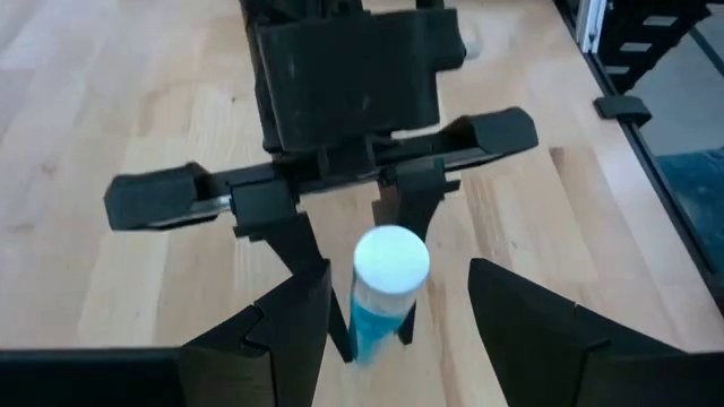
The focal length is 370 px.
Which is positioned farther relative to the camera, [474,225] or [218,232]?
[474,225]

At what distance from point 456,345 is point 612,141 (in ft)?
0.871

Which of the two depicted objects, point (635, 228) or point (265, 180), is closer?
point (265, 180)

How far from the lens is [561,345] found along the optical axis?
0.209 feet

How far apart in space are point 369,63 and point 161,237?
0.233 metres

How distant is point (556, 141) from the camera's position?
1.152 ft

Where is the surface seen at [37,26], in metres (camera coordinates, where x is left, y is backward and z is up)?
(0.317, -0.352, 0.175)

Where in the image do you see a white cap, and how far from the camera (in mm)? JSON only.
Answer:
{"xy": [393, 257], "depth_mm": 106}

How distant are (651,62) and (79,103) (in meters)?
0.758

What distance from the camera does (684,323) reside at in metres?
0.276

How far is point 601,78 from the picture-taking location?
1.326ft

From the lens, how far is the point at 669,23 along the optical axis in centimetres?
51.7

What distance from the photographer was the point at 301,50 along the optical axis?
9.6 centimetres

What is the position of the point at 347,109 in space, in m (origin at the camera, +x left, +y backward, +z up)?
(0.005, -0.102, 0.027)

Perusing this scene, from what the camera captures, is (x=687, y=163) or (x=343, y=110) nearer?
(x=343, y=110)

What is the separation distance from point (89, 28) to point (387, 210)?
0.381 m

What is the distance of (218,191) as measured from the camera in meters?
0.149

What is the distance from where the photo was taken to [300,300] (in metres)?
0.078
